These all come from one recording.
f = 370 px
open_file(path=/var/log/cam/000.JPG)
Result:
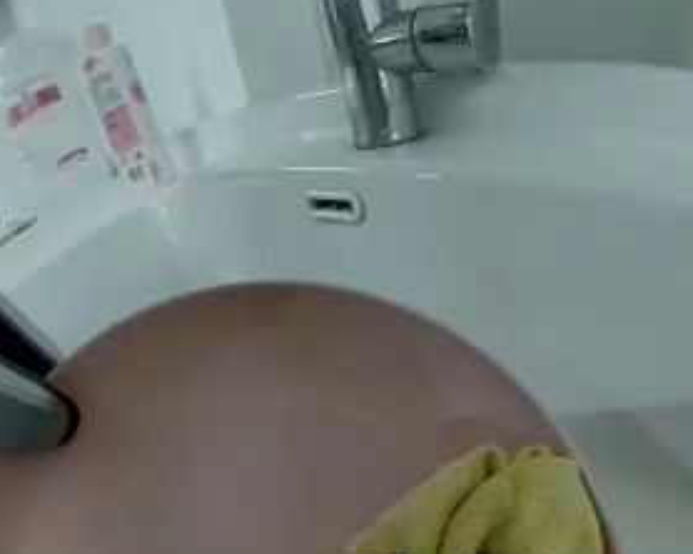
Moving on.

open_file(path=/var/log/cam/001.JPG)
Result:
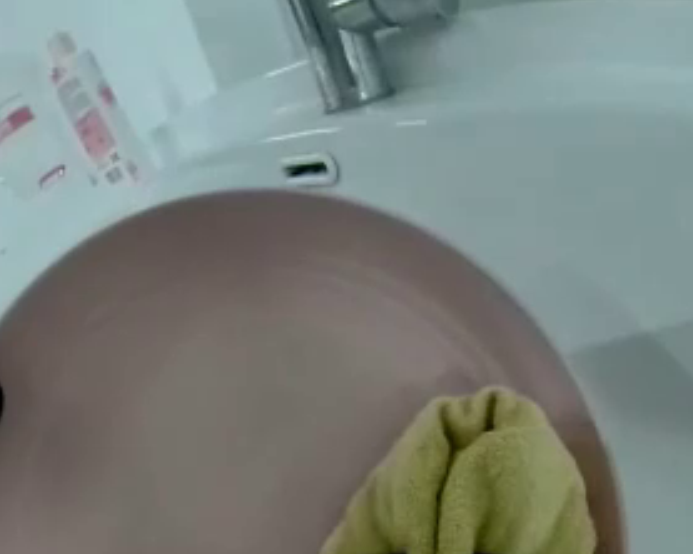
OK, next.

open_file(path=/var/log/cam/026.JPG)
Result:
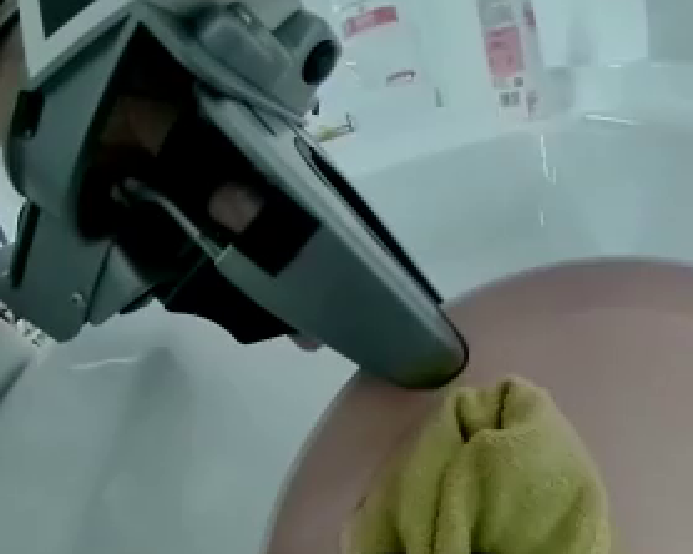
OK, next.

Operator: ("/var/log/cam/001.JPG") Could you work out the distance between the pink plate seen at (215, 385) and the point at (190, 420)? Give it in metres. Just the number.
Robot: 0.017
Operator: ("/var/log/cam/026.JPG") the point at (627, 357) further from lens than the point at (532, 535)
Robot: Yes
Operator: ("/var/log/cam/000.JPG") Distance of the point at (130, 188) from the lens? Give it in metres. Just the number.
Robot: 0.495
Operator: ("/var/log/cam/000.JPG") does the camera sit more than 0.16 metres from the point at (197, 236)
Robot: Yes
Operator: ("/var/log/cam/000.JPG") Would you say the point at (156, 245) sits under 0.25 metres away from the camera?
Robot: No
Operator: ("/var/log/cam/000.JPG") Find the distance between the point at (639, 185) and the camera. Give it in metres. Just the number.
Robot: 0.115
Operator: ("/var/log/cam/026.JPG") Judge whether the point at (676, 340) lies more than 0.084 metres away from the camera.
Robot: Yes
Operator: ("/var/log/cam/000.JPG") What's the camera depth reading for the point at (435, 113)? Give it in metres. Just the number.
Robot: 0.244
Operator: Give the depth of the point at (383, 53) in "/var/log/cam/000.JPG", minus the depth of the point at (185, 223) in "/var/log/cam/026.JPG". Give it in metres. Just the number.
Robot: 0.108
